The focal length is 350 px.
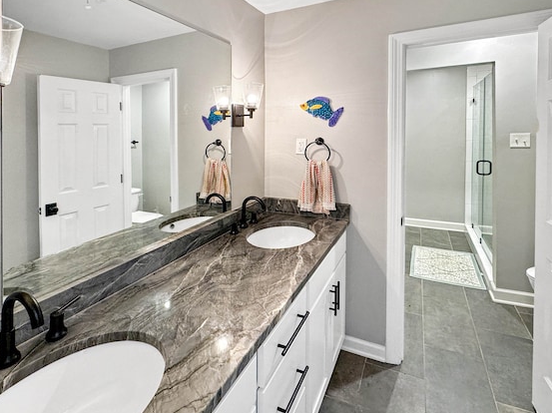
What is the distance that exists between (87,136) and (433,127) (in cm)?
510

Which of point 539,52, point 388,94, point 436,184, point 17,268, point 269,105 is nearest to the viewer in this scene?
point 17,268

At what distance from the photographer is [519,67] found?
285 centimetres

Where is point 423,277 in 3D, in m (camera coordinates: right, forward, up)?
(1.49, 3.53, -0.72)

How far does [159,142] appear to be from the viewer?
63.8 inches

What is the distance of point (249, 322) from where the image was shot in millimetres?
1019

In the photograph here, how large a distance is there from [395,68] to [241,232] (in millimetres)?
1331

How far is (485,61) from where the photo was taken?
358cm

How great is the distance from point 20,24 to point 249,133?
4.91ft

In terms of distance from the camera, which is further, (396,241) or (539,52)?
(396,241)

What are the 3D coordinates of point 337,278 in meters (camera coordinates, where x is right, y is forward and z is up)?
(0.36, 2.06, -0.43)

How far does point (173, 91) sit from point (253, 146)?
2.63 feet

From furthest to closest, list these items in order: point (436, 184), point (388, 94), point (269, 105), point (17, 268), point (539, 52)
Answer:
1. point (436, 184)
2. point (269, 105)
3. point (388, 94)
4. point (539, 52)
5. point (17, 268)

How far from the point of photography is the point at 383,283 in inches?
88.1

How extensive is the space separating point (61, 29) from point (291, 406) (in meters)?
1.51

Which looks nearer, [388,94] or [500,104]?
[388,94]

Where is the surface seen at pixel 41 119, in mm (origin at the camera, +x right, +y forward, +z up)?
(-724, 1084, 269)

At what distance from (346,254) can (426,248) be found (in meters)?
2.62

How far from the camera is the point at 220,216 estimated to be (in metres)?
2.05

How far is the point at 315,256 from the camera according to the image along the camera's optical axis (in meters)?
1.57

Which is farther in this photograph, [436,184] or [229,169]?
[436,184]

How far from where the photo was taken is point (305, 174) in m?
2.34

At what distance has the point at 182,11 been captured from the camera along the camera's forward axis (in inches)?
67.4
